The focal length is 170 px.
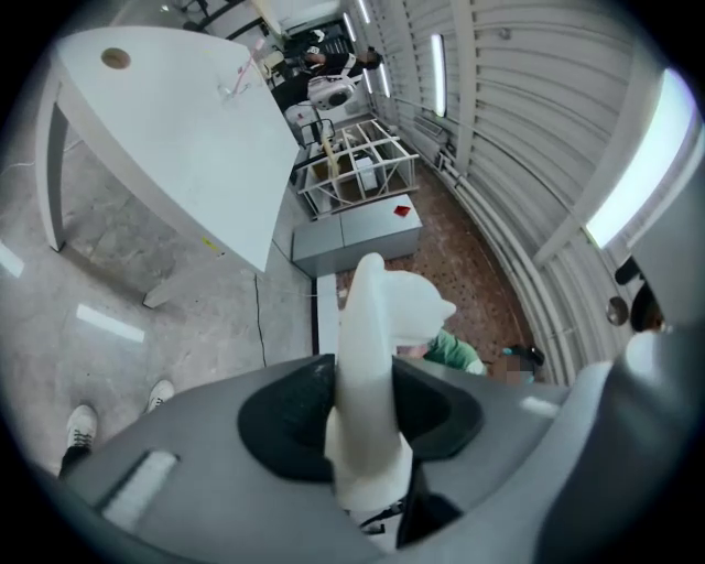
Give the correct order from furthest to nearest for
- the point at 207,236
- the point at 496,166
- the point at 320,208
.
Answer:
the point at 320,208 > the point at 496,166 > the point at 207,236

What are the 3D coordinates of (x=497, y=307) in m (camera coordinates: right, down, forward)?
(1.547, 0.351, 1.474)

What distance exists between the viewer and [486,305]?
1.52m

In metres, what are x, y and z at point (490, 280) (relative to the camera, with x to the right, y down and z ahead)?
(1.576, 0.054, 1.625)

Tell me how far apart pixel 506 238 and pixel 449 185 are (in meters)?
1.38

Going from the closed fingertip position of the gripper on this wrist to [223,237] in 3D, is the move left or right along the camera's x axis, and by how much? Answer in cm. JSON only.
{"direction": "left", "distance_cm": 24.5}

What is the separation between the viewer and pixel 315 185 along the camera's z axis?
2.27 metres

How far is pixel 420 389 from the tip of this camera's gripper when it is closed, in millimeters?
48

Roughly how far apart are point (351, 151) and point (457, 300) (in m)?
2.93

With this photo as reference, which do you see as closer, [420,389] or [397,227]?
[420,389]

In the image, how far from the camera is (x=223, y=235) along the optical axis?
250 mm

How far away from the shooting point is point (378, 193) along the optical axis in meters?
2.61

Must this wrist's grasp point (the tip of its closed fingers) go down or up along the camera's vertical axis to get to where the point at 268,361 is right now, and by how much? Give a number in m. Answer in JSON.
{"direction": "down", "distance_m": 0.605}

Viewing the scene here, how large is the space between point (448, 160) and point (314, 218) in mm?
2476

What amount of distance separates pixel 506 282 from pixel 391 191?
222.0 centimetres

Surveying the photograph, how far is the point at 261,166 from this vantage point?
0.40m

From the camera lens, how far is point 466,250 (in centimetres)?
187.4

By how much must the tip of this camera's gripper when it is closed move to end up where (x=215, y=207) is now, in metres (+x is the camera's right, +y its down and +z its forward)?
(-0.260, -0.177, 0.126)

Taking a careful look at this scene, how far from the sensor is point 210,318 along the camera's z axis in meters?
0.77

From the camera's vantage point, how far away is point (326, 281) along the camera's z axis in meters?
2.17

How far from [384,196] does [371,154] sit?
2.931 feet

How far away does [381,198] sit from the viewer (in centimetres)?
264.4

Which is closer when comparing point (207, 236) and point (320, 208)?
point (207, 236)

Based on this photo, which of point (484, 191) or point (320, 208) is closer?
point (484, 191)

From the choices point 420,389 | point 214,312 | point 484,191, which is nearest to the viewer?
point 420,389

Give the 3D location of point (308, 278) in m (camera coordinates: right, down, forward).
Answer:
(-0.611, 0.031, 2.159)

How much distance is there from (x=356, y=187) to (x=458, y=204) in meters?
1.83
